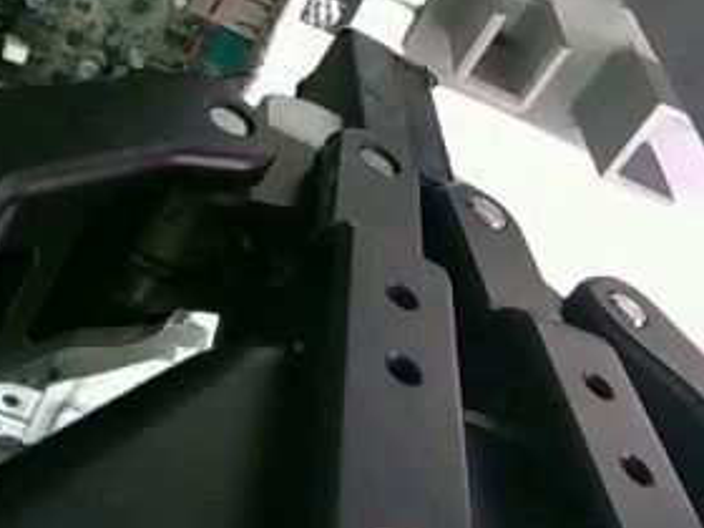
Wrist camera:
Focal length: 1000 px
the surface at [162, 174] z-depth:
10.0 centimetres
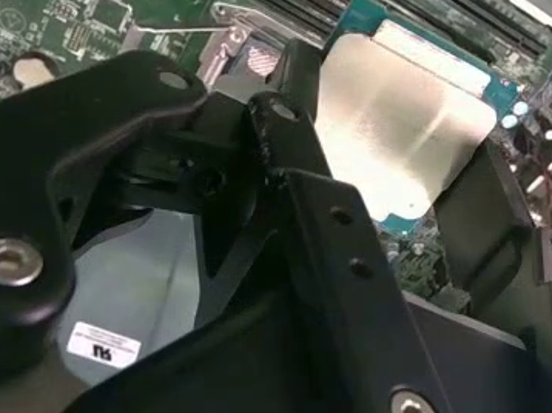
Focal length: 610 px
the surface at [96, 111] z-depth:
9.1 centimetres
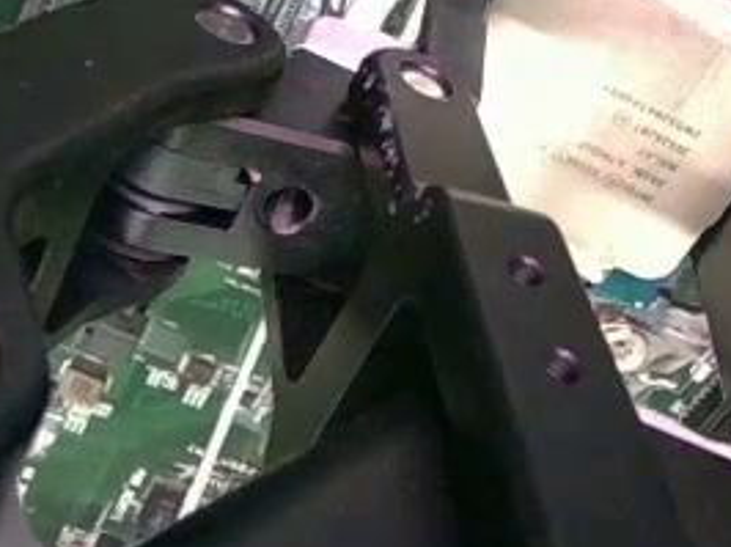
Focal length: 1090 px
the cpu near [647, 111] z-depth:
14.2 centimetres
